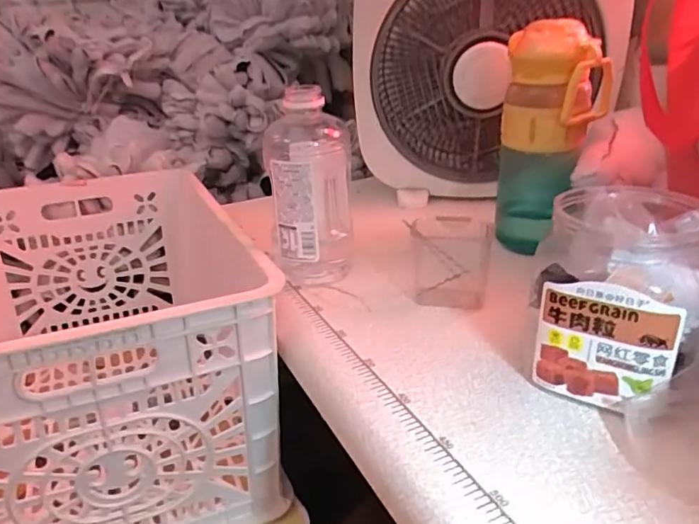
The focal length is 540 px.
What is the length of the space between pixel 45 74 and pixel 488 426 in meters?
1.013

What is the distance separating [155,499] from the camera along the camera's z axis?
0.502 metres

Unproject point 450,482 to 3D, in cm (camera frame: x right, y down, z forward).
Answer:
(6.1, 13.4, 33.6)

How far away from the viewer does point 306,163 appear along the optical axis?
50.3cm

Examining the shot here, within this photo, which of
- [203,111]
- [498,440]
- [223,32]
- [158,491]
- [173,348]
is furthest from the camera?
[223,32]

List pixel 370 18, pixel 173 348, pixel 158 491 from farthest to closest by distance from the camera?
pixel 370 18, pixel 158 491, pixel 173 348

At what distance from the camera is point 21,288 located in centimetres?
78.9

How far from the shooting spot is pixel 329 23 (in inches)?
44.94

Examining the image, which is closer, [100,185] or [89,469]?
[89,469]

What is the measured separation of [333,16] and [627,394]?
1.004m

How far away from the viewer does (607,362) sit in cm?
37.0

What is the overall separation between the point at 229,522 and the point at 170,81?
0.847 meters

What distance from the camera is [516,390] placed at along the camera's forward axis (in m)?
0.410

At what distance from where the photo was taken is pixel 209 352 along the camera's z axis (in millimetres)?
461

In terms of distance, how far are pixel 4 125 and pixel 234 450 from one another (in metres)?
0.929

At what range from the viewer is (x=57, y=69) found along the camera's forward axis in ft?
3.210

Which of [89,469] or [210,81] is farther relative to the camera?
[210,81]

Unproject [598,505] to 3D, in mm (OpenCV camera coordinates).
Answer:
(140, 138, 319)

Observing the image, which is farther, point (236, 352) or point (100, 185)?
point (100, 185)

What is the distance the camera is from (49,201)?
2.498 ft

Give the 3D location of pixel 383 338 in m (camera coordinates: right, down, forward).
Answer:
(0.029, 0.068, 0.481)

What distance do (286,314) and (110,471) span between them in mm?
212

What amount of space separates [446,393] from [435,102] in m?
0.437
